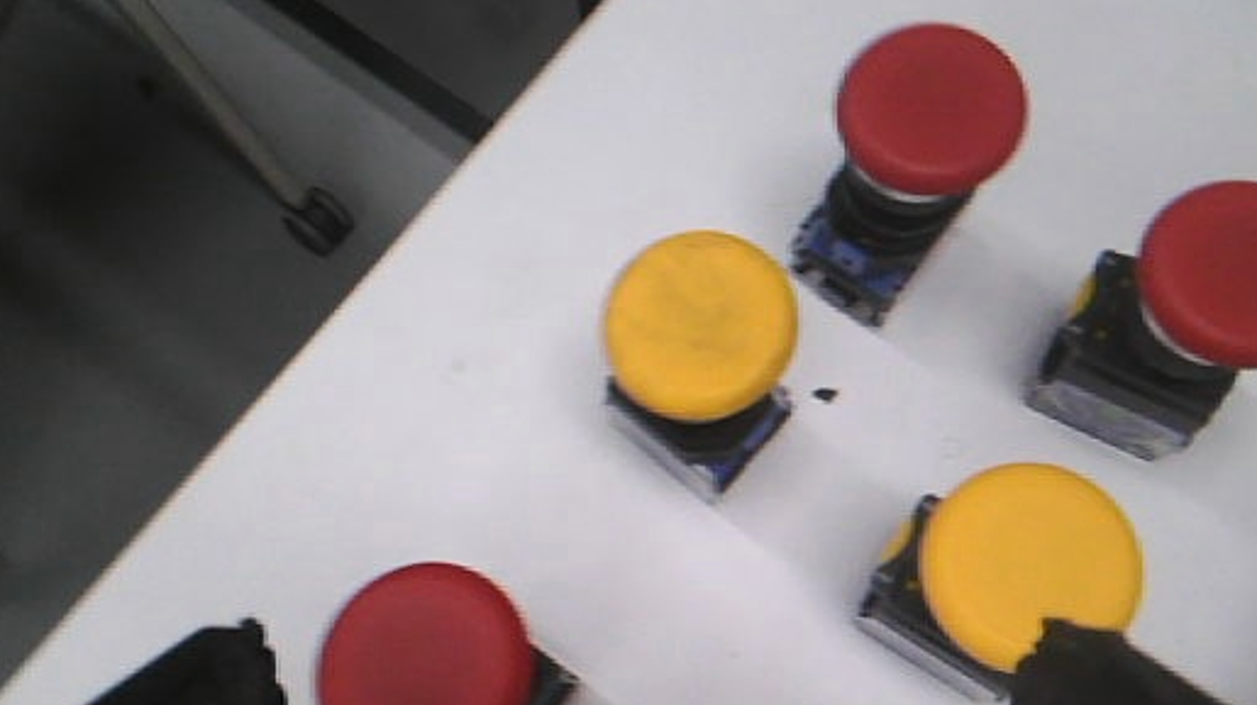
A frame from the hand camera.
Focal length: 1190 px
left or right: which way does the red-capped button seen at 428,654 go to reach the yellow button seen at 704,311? right
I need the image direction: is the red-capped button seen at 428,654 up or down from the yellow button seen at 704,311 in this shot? down
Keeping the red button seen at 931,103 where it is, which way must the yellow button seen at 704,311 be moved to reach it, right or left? right
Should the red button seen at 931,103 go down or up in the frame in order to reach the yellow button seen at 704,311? down
